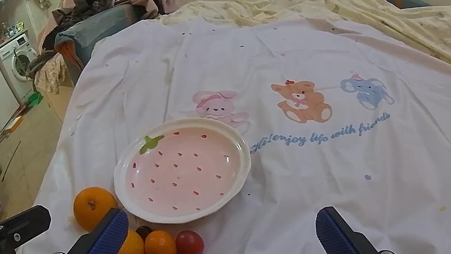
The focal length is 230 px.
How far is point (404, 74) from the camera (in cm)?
43.0
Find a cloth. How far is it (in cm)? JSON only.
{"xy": [417, 164], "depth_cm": 25.6}
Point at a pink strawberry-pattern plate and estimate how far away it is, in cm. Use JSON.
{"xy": [185, 167], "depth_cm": 34.4}
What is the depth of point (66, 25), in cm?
66.1
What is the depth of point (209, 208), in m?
0.257
